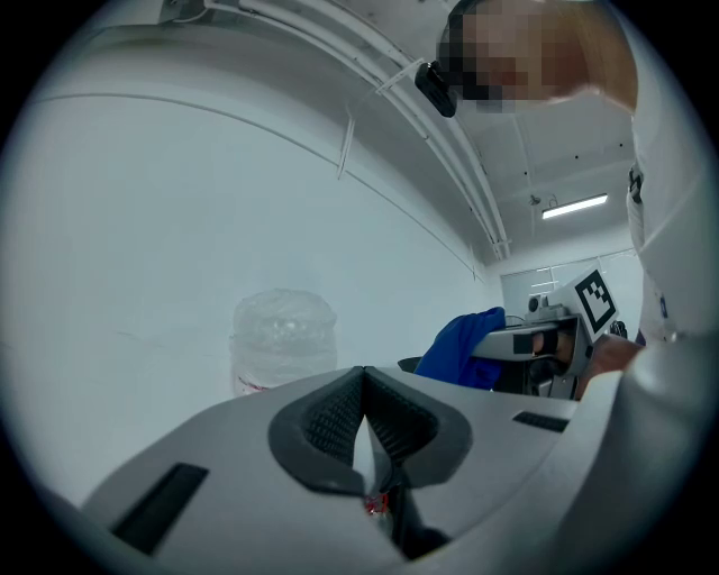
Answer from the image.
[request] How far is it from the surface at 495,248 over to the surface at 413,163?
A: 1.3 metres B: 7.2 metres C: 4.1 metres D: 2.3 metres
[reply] D
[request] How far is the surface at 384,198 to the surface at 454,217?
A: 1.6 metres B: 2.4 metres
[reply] A
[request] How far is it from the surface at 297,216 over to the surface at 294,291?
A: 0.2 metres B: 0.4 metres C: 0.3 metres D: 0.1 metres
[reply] B
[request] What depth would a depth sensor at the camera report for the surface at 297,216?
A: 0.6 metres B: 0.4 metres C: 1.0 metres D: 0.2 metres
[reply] A
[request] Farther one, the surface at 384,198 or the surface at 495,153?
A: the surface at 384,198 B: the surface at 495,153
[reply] B
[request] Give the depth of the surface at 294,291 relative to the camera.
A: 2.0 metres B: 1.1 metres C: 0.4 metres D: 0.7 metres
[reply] C
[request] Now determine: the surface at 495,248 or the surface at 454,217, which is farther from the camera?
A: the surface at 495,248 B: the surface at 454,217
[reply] A
